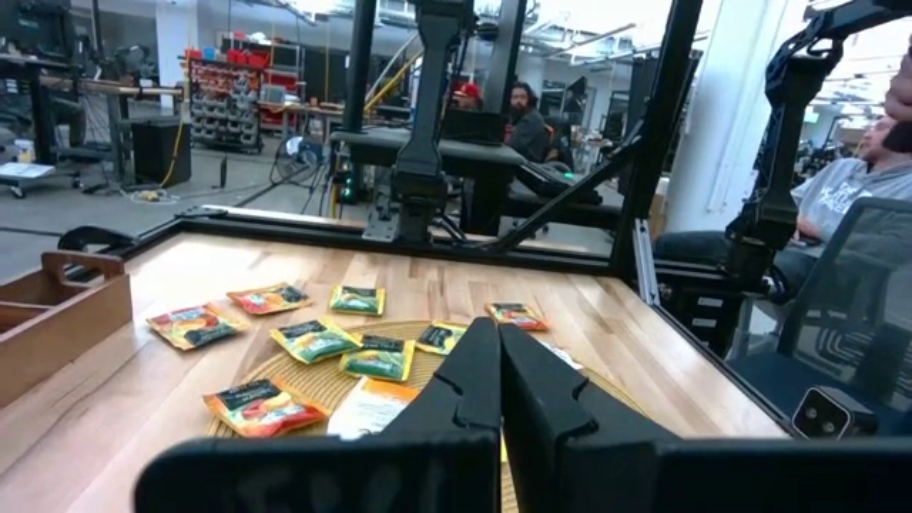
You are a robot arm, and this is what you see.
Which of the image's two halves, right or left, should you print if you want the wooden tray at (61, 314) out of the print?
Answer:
Right.
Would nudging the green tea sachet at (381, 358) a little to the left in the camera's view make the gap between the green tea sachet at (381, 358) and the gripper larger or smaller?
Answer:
Larger.
